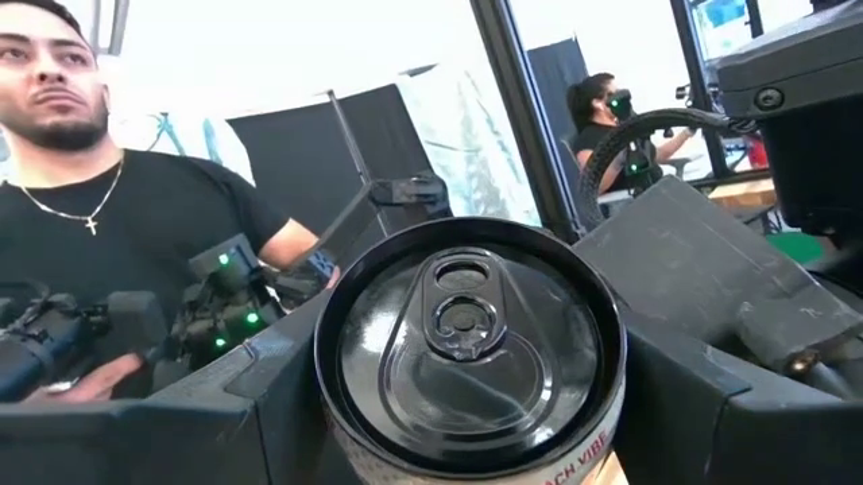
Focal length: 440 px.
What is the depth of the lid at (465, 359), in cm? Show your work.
Physical size ~ 4.8 cm
Edge pixels: (342, 373), (599, 345)
Apparent size = sqrt((599 - 342)**2 + (373 - 345)**2) = 259 px
Depth = focal length * physical size / apparent size = 440 * 4.8 / 259 = 8.2 cm
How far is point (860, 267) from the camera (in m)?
0.140
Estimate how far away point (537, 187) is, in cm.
52.1
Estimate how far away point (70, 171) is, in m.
0.580
